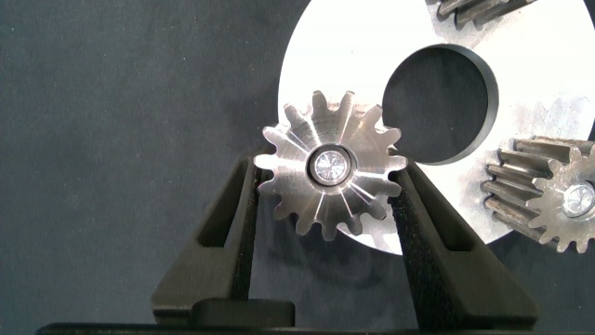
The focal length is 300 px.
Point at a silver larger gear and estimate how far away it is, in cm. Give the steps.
Pixel: (331, 164)
Edge pixels: (317, 91), (341, 222)
Size in the image = sqrt((341 - 317)^2 + (222 - 91)^2) = 133 px
True size: about 4.4 cm
Distance = focal length * true size / size in the image = 300 * 4.4 / 133 = 9.9 cm
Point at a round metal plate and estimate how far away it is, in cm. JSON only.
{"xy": [530, 50], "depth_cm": 12.2}
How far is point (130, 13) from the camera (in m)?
0.12
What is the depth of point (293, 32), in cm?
12.8
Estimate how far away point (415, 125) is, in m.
0.14
